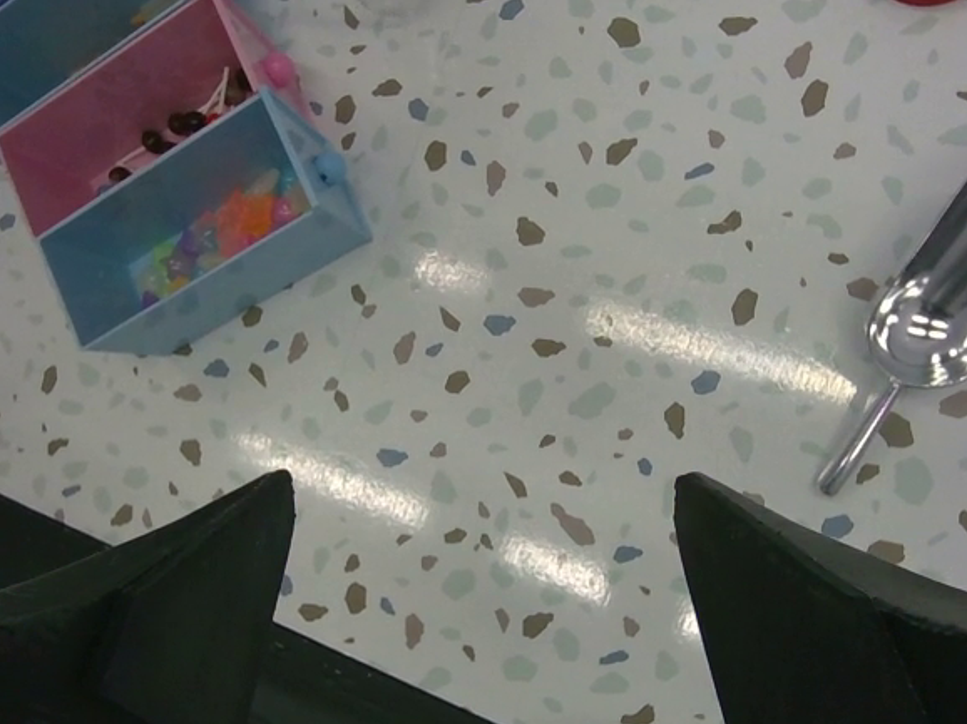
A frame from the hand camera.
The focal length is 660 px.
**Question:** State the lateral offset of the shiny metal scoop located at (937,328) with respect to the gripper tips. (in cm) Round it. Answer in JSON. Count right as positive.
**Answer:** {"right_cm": 22}

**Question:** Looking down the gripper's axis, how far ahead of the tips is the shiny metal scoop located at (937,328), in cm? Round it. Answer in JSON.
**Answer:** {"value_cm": 15}

